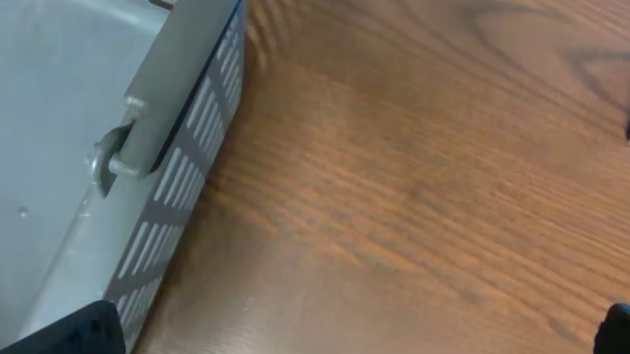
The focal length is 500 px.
depth at the spot at pixel column 218, row 347 = 0.406 metres
viewer distance to the spot at pixel column 213, row 250 = 0.417 metres
the spot at pixel column 290, row 152 distance from viewpoint = 0.432 metres
range to the spot at pixel column 433, row 279 = 0.418 metres
point-to-point distance the spot at pixel column 290, row 152–the spot at pixel column 342, row 129 = 0.050 metres
